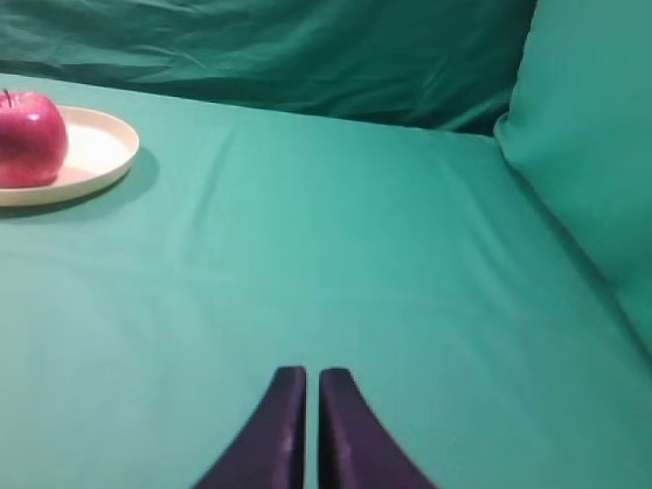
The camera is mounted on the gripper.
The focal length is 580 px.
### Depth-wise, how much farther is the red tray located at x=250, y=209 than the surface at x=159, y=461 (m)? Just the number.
No red tray visible.

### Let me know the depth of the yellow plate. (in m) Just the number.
0.522

